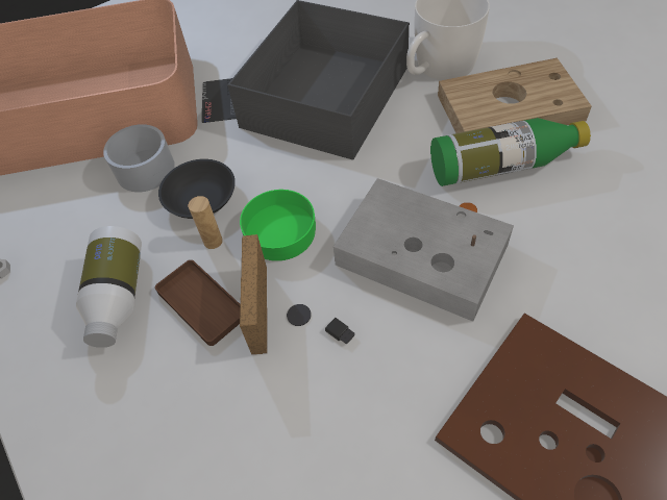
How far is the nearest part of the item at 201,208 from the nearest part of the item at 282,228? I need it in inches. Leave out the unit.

1.0

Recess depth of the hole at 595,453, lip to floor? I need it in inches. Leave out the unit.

0.4

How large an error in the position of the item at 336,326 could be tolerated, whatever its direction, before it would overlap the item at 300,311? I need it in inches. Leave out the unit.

0.9

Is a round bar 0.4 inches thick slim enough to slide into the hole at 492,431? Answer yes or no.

Yes.

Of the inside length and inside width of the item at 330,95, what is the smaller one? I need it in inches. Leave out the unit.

6.3

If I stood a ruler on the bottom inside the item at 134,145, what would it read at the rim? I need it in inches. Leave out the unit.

1.6

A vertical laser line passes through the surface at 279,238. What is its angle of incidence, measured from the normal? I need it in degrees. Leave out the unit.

0

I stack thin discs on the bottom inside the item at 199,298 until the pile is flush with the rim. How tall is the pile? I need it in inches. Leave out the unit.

0.3

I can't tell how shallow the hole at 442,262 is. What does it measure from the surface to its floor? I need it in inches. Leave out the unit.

0.7

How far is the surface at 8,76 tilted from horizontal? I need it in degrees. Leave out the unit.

90

